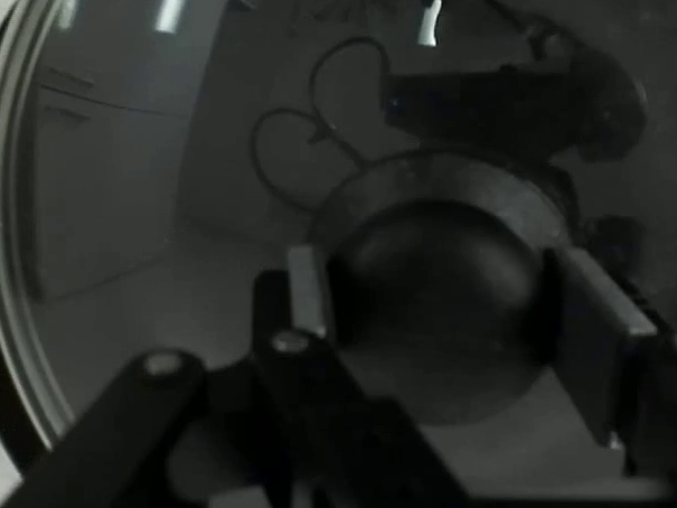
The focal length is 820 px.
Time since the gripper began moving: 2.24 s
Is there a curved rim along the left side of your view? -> Yes, there is.
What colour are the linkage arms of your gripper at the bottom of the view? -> Black
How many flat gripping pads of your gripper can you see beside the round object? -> Two
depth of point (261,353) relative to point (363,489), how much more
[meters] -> Roughly 0.034 metres.
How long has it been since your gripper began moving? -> It has been 2.24 s since my gripper began moving.
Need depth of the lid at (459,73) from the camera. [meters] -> The lid at (459,73) sits about 0.192 metres away.
